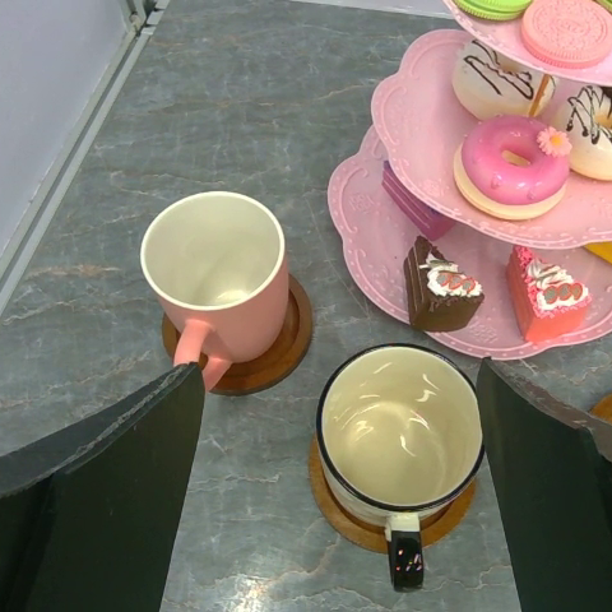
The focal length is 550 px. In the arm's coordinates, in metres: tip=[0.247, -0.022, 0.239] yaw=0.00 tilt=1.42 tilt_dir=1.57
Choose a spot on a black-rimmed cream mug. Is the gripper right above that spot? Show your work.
Black-rimmed cream mug: at (399, 415)
Where the gripper would land: (335, 520)
Gap right in the picture ≈ 0.042 m
Gap up in the picture ≈ 0.065 m
Picture right, in the arm's axes = (cos(yaw), sin(yaw)) = (cos(0.00), sin(0.00)) = (1.000, 0.000)
Picture up, in the arm's axes = (-sin(yaw), cos(yaw)) = (0.000, 1.000)
Move = gap right × picture right + gap up × picture up = 0.042 × (1.000, 0.000) + 0.065 × (0.000, 1.000) = (0.042, 0.065) m
Goal = tip + move = (0.247, -0.022) + (0.042, 0.065) = (0.289, 0.043) m
Length of the move = √(0.042² + 0.065²) = 0.077 m
Lined up (within 0.02 m)? 0.077 ≥ 0.02, so no
